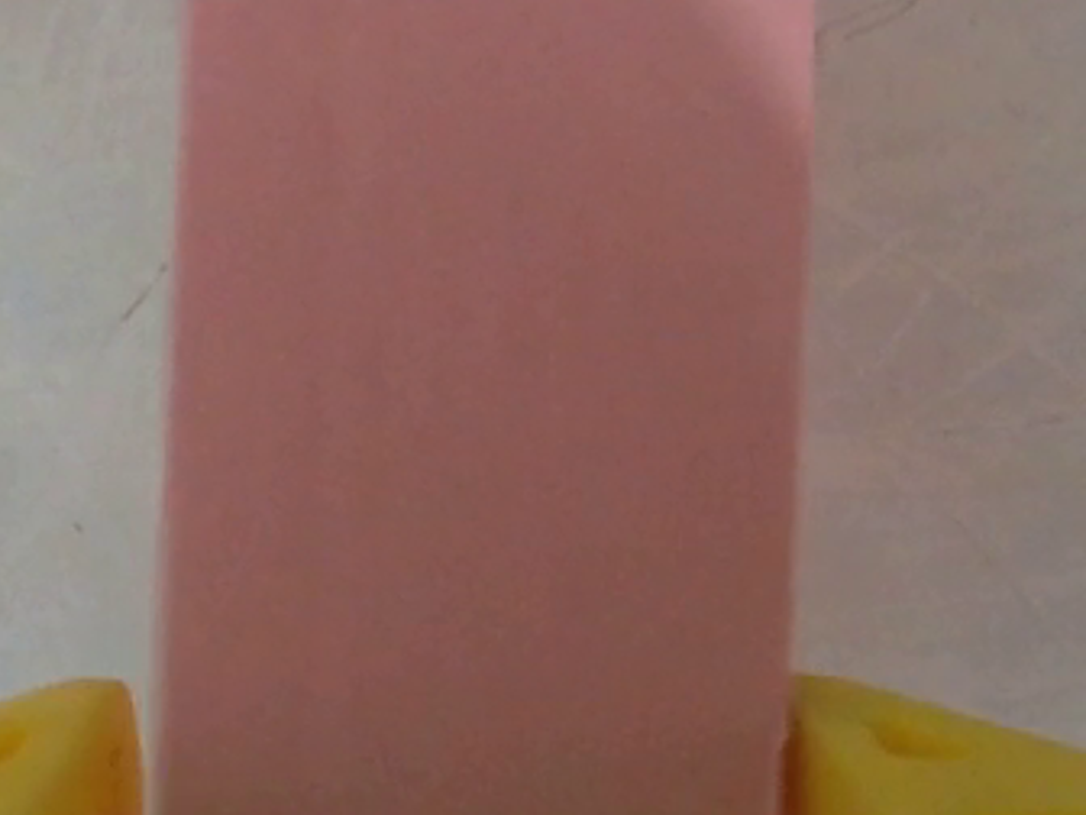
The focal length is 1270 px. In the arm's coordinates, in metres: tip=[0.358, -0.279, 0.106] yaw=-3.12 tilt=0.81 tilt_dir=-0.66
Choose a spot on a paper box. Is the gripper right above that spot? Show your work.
Paper box: pixel (486, 295)
Going straight down, the gripper lands at: (444, 746)
Gap right in the image ≈ 0.009 m
Gap up in the image ≈ 0.034 m
Image right, in the arm's axes = (cos(yaw), sin(yaw)) = (cos(-3.12), sin(-3.12)) = (-1.000, -0.022)
Image up, in the arm's axes = (-sin(yaw), cos(yaw)) = (0.022, -1.000)
Move = gap right × image right + gap up × image up = 0.009 × (-1.000, -0.022) + 0.034 × (0.022, -1.000) = (-0.008, -0.034) m
Goal = tip + move = (0.358, -0.279) + (-0.008, -0.034) = (0.350, -0.313) m
Distance to move = √((-0.008)² + (-0.034)²) = 0.035 m
Lined up (within 0.02 m)? 0.035 ≥ 0.02, so no
